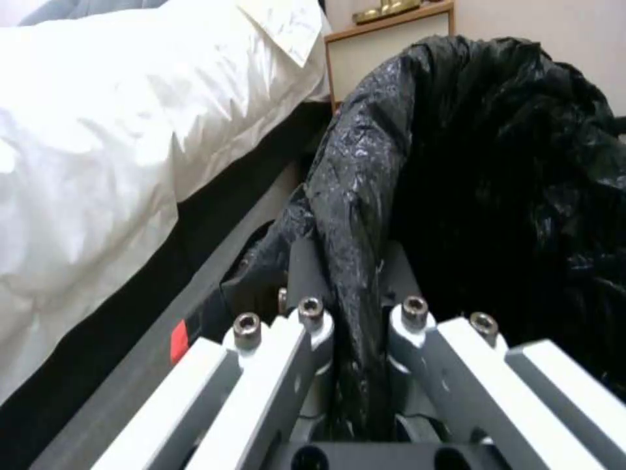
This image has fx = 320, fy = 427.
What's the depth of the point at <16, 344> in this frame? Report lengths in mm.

around 338 millimetres

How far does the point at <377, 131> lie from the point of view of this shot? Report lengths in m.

around 0.129 metres

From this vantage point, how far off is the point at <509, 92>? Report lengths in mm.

around 169 millimetres

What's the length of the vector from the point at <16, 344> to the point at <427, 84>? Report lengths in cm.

around 44.2 centimetres

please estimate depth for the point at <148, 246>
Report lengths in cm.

around 46.7 centimetres

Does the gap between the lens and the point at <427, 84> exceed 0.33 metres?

no

